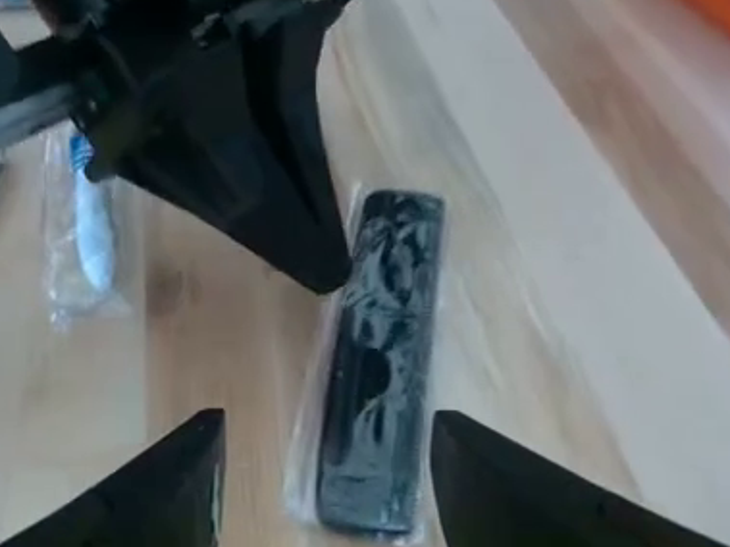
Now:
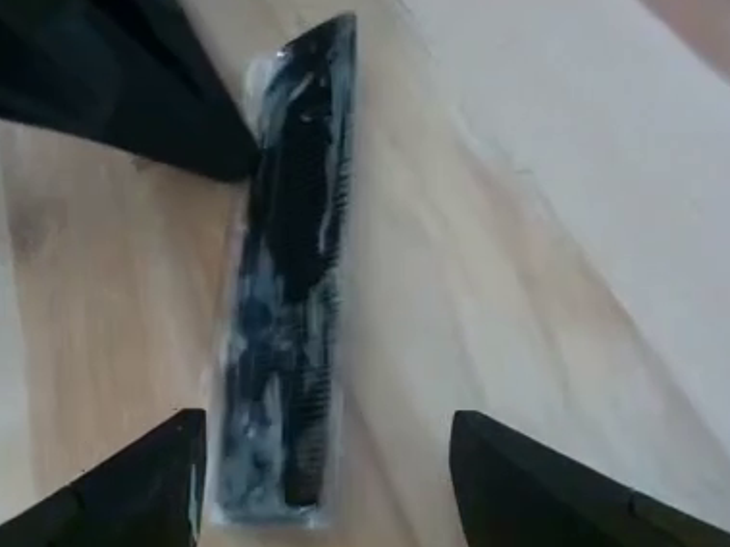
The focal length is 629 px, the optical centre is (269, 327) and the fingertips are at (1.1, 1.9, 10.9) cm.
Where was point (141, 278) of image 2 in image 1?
[258, 358]
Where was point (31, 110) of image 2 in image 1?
[186, 199]
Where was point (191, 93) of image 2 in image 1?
[312, 217]
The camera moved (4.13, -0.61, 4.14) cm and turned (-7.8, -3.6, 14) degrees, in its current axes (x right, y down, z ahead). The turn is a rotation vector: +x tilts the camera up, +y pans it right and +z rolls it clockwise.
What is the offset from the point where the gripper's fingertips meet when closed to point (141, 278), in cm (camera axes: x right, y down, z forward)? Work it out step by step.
Same point in image 1: (258, 358)
Lens distortion: small
Without the rotation = (258, 358) rotated by (7.8, 3.6, -14) degrees = (295, 270)
Disparity in x = 295 - 141 = 154 px
Pixels from centre = 295 - 269 = 26 px
Depth = (focal length * move right - pixels from centre * move ahead) / disparity = (629 * 4.13 - 26 * 4.14) / 154 = (2597.77 - 107.64) / 154 = 2490.13 / 154 = 16.2 cm
Right of the camera = (x - centre x) * depth / focal length = (141 - 269) * 16.2 / 629 = -3.3 cm
Down from the camera = (y - centre y) * depth / focal length = (278 - 327) * 16.2 / 629 = -1.3 cm
From the fingertips = (right, down, depth) - fingertips = (-3.3, -1.3, 16.2) - (1.1, 1.9, 10.9) = (-4.4, -3.2, 5.3) cm
Would the fingertips close on that exact spot? no
